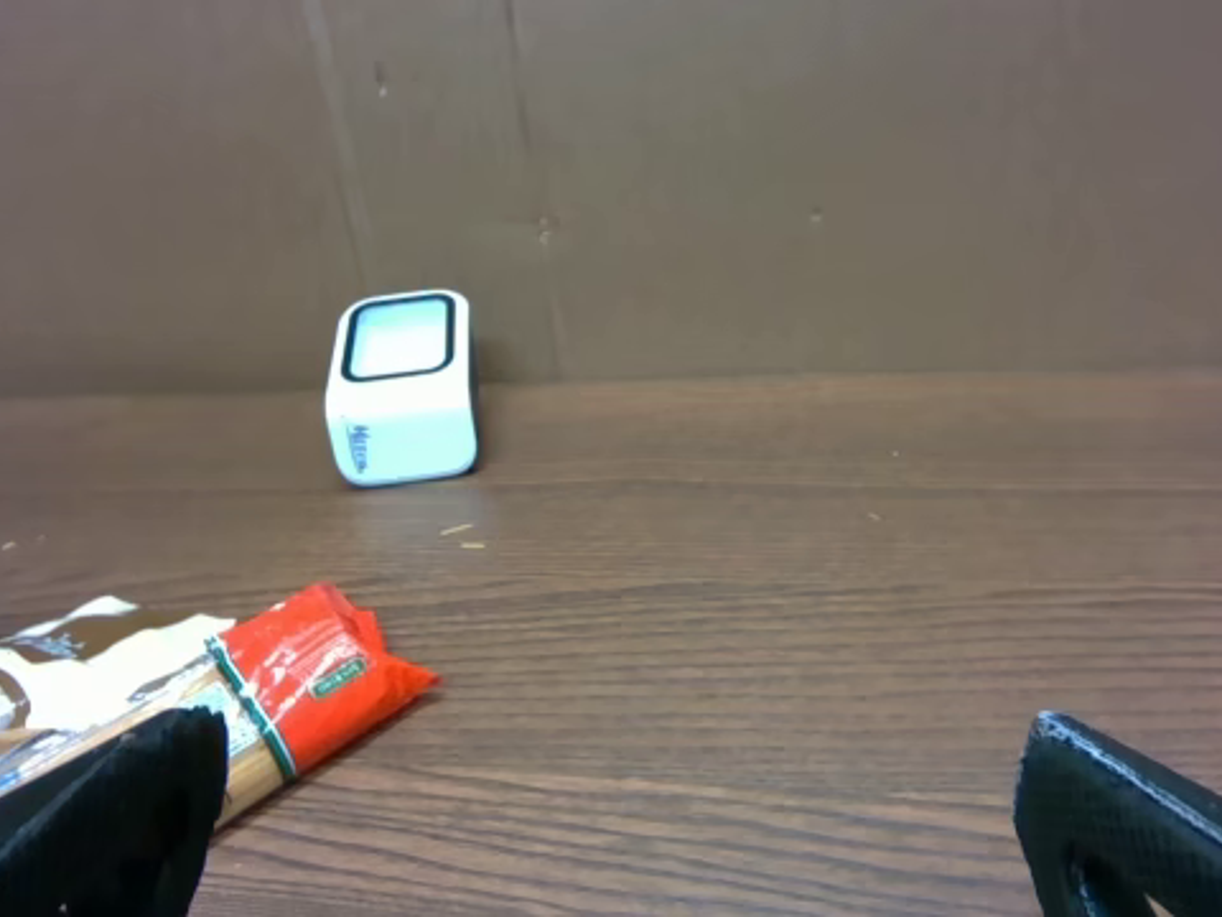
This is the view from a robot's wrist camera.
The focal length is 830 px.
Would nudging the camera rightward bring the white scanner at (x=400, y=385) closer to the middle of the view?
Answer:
no
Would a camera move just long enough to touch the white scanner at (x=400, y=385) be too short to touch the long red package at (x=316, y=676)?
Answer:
no
